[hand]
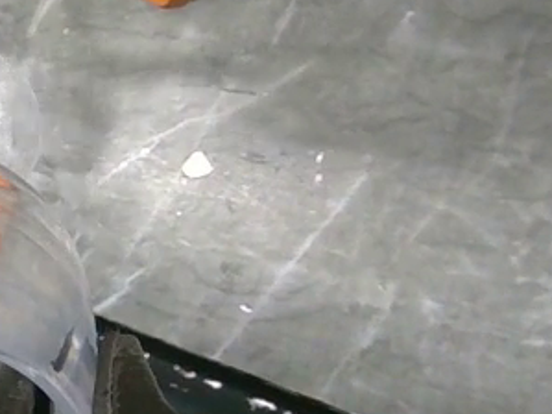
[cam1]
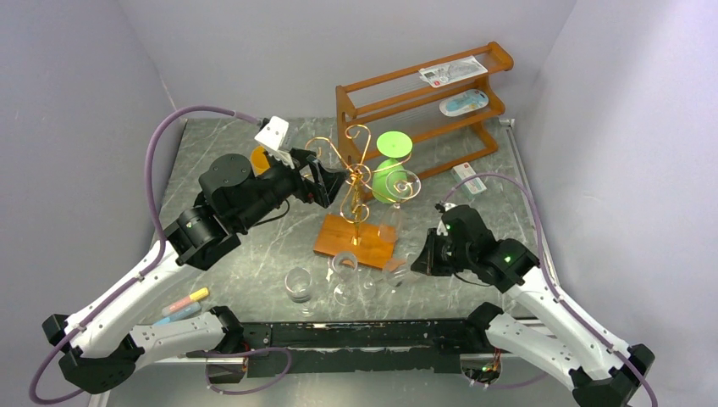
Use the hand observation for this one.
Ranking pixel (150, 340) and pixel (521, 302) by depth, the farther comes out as pixel (150, 340).
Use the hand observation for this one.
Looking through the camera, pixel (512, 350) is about 27.0 centimetres away.
